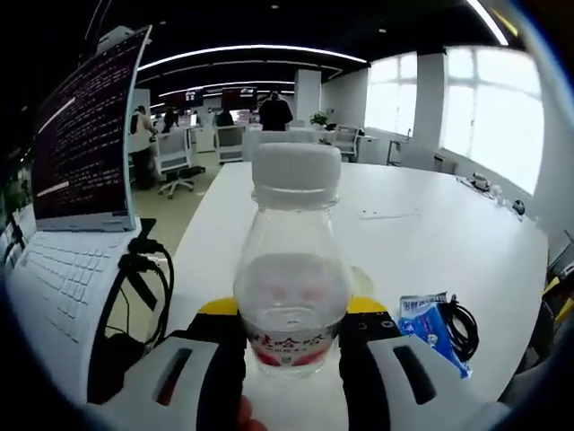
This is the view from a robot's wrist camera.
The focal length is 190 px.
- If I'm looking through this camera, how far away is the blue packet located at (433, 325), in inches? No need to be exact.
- 7in
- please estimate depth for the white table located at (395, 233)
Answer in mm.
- 424mm
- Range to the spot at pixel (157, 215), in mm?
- 1836mm
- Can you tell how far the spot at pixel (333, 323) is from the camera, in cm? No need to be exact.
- 7cm
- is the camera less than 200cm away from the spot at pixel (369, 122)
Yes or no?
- No
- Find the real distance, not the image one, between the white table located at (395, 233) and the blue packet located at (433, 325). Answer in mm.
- 285mm
